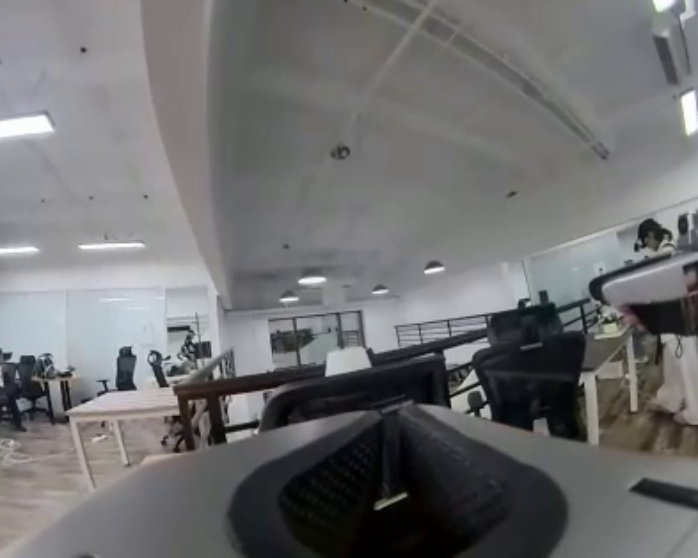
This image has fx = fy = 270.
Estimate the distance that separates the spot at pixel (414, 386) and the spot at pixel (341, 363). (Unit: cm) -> The distance is about 63.2cm.
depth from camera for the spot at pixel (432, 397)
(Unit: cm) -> Approximately 41.8cm.
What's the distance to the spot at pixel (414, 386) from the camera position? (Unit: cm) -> Maybe 40.7cm.
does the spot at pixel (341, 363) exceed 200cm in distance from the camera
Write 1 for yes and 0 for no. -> 0
